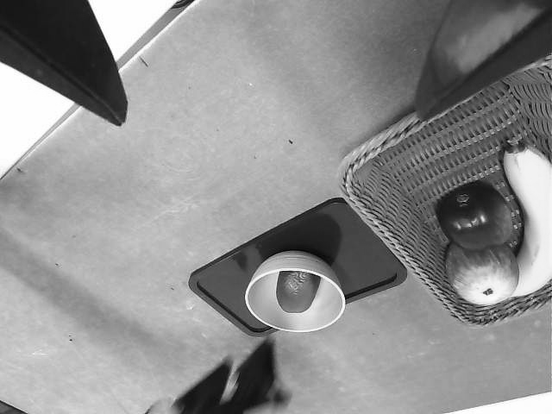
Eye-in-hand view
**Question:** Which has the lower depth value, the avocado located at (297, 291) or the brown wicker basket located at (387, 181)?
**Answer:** The brown wicker basket.

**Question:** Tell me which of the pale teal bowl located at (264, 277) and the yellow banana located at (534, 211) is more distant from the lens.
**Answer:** The pale teal bowl.

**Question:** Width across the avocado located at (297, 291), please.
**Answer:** 4.8 centimetres.

